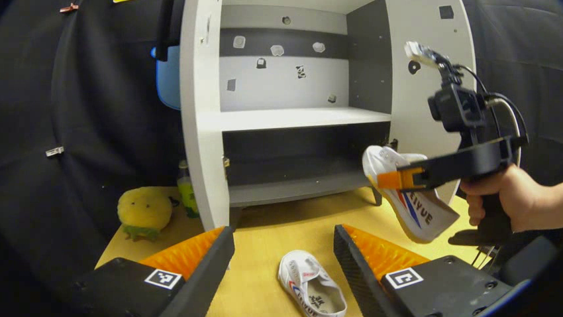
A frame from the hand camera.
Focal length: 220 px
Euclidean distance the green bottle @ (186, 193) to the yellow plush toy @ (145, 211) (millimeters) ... 145
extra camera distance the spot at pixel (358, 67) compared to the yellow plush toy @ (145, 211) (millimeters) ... 166
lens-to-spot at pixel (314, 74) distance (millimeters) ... 718
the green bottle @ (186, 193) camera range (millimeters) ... 582
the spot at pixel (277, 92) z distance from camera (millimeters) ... 712
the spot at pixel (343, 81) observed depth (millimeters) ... 754
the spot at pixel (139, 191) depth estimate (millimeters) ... 523
